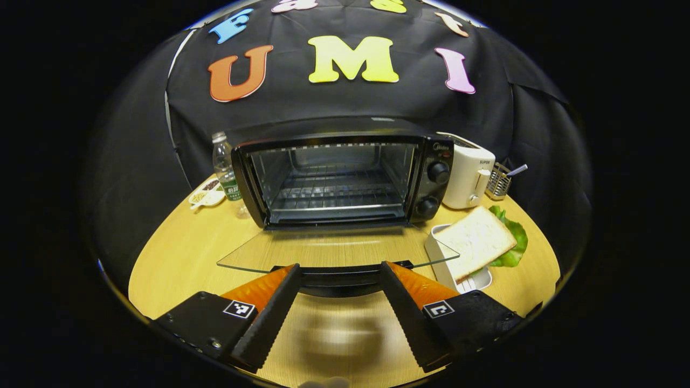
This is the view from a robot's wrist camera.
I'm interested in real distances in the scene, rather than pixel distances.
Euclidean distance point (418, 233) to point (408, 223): 3.5 cm
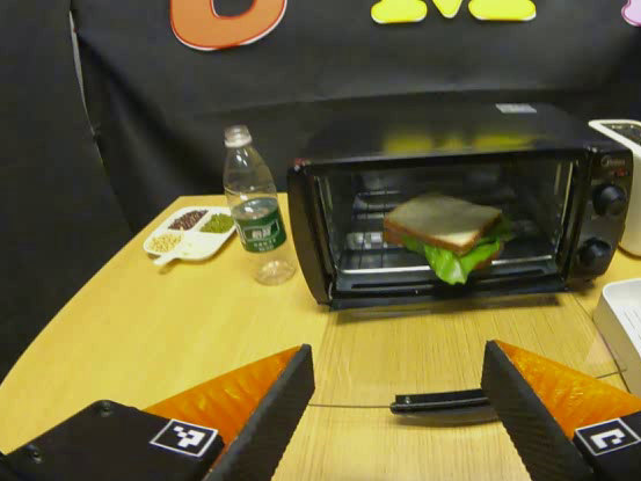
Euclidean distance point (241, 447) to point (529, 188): 43.3 cm
